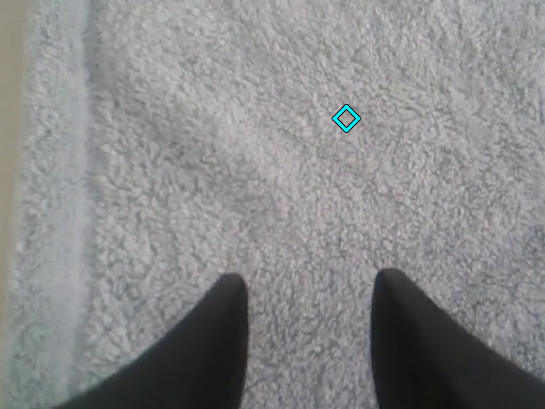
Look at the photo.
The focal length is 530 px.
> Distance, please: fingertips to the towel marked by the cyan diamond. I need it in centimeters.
8.6 cm
